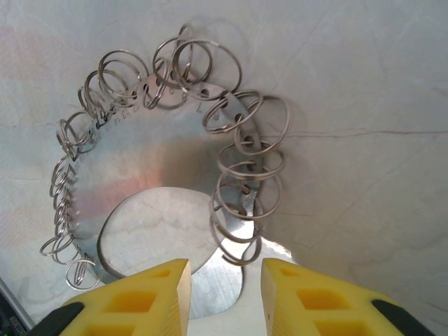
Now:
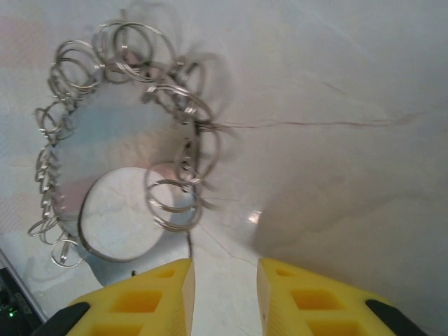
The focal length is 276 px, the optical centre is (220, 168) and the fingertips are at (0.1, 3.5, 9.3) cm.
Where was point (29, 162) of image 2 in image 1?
[39, 176]
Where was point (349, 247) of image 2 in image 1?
out of view
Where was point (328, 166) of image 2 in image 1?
[434, 177]
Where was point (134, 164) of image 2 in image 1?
[176, 184]
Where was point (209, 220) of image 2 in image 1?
[275, 237]
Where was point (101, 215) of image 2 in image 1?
[129, 232]
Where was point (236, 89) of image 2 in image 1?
[317, 97]
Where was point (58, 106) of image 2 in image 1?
[79, 117]
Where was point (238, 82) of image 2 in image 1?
[320, 90]
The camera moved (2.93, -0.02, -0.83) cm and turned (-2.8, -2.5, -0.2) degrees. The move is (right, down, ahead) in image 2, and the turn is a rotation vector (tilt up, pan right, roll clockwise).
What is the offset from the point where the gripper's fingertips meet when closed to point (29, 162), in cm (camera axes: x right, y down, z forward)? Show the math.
Same point in image 1: (39, 176)
Lens distortion: small
Without the rotation = (39, 176) rotated by (2.8, 2.5, 0.2) degrees = (56, 162)
Shift in x = 56 - 29 = 27 px
Pixels from centre = 56 - 220 = -164 px
Depth = (focal length · move right - pixels from centre · move ahead) / shift = (276 · 2.93 - (-164) · (-0.83)) / 27 = (808.68 - 136.12) / 27 = 672.56 / 27 = 24.9 cm
Right of the camera ≈ -17.5 cm
Down from the camera ≈ -0.6 cm
Offset = (right, down, depth) - fingertips = (-17.5, -0.6, 24.9) - (0.1, 3.5, 9.3) = (-17.6, -4.1, 15.6) cm
Between the fingers? no
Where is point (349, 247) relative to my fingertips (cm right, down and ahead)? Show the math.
Same point in image 1: out of view, so can't triangulate
Depth by eye ≈ 7.8 cm
Right of the camera = (x - centre x) · depth / focal length = (349 - 220) · 7.8 / 276 = 3.6 cm
Down from the camera = (y - centre y) · depth / focal length = (247 - 168) · 7.8 / 276 = 2.2 cm
Offset = (right, down, depth) - fingertips = (3.6, 2.2, 7.8) - (0.1, 3.5, 9.3) = (3.5, -1.3, -1.5) cm
Between the fingers? maybe
